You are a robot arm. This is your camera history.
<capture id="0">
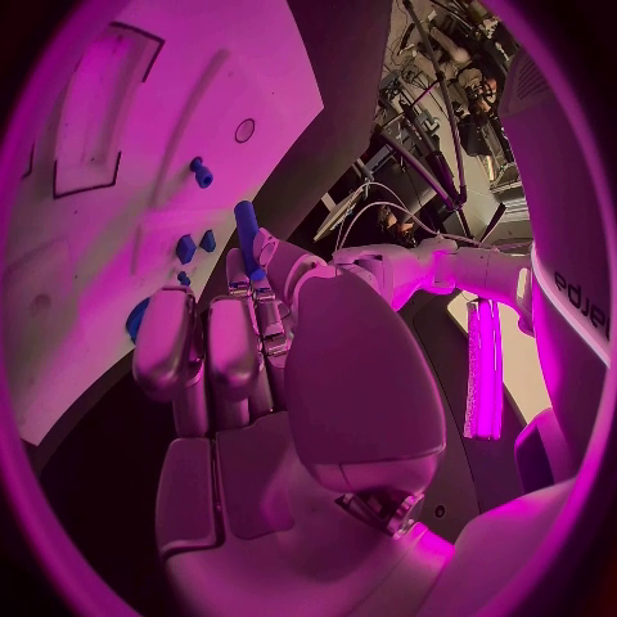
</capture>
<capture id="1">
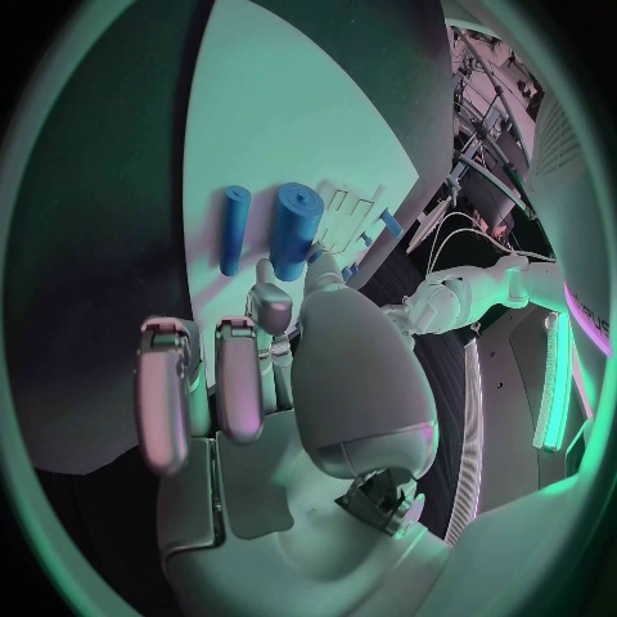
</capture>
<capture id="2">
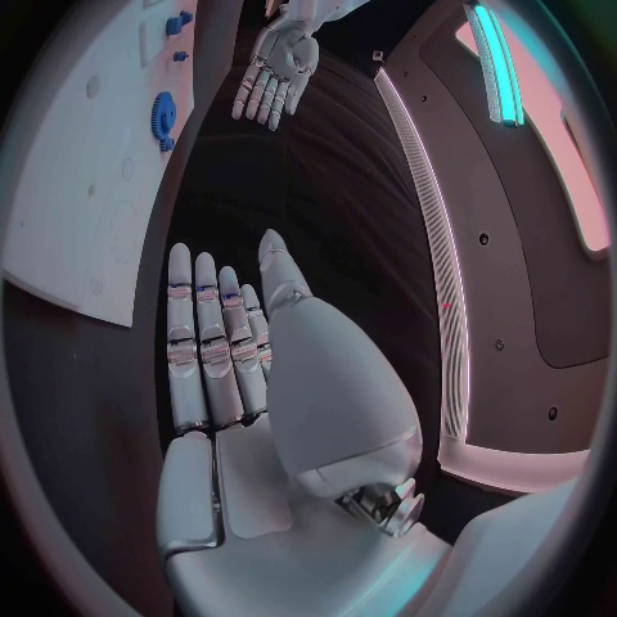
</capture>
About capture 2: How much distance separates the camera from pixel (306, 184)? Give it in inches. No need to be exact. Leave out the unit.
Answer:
29
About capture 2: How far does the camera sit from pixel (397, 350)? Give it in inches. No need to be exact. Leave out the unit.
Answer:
34
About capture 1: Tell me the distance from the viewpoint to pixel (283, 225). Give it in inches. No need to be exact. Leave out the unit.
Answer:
4
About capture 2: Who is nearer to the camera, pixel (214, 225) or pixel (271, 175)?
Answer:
pixel (214, 225)
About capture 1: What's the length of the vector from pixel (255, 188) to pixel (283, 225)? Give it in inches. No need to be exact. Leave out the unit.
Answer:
1
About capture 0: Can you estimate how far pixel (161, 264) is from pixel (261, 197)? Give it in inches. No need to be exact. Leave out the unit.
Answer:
7
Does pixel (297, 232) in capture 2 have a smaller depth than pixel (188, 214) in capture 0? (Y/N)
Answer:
N
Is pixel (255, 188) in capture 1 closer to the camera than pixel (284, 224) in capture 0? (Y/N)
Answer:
Y
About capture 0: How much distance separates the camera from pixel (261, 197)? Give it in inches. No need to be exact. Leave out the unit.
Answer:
10
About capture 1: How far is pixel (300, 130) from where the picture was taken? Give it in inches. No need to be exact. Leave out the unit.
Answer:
3
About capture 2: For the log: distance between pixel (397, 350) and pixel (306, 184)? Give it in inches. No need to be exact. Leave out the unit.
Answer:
33
